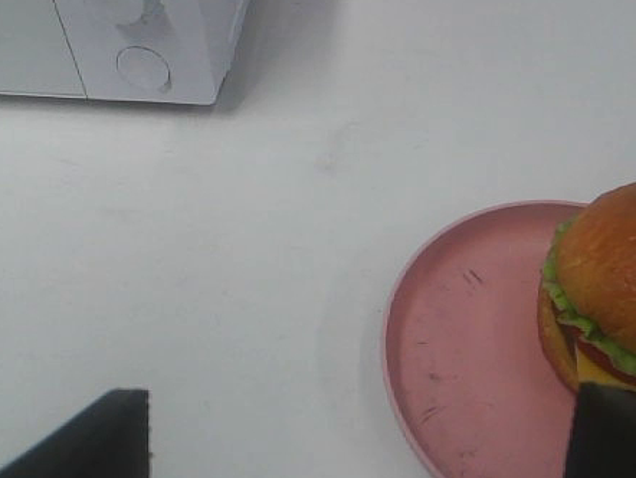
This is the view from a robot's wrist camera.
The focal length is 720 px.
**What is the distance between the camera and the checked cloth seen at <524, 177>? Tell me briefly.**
I can't spot any checked cloth.

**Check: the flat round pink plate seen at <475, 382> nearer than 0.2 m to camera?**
nope

